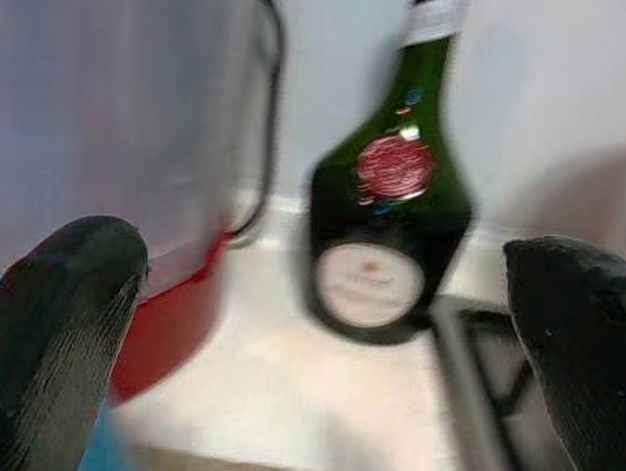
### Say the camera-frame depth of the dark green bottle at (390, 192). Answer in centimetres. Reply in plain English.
The dark green bottle at (390, 192) sits 30 cm from the camera.

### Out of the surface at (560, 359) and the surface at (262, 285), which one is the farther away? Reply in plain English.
Looking at the surface at (560, 359) and the surface at (262, 285), the one further back is the surface at (262, 285).

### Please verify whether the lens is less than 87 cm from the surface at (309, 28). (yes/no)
Yes.

